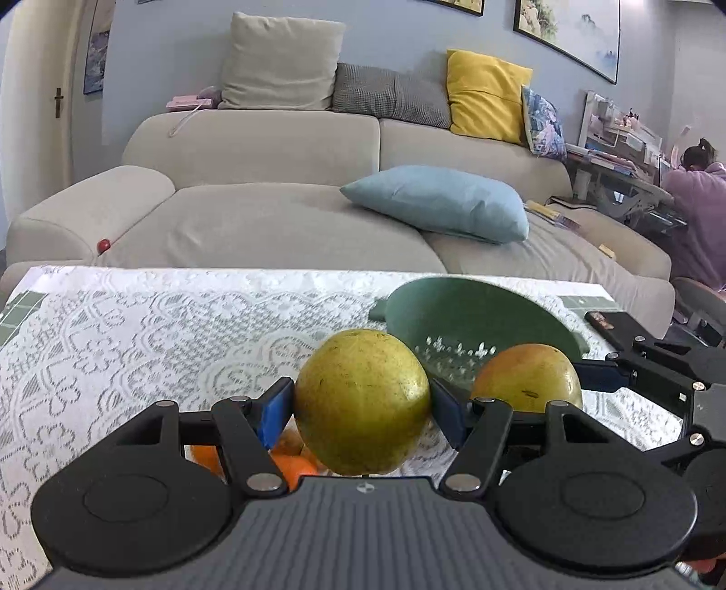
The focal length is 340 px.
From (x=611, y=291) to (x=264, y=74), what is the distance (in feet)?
4.460

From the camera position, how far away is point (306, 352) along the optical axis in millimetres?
360

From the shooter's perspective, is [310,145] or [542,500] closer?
[542,500]

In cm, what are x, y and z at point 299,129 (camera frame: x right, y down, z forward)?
(-23.5, -62.3, 108.4)

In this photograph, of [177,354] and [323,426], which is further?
[177,354]

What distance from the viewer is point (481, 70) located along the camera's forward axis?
1.129m

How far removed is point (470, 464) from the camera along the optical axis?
2.59 inches

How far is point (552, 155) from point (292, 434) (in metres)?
1.613

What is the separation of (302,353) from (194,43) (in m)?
1.409

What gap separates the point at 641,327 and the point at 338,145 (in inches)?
42.53

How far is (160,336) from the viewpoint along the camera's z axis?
0.342m

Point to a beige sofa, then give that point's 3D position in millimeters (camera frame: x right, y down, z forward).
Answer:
(254,213), at (-246, -200, 712)

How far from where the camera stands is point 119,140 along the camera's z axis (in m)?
1.062

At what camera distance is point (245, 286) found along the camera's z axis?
18.35 inches

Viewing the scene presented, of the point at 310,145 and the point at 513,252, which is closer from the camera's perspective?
the point at 513,252

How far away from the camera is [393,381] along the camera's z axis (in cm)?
12.9

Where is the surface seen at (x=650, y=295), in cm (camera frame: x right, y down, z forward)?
(94.5, -2.6, 82.4)

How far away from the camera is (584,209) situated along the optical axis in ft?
3.949
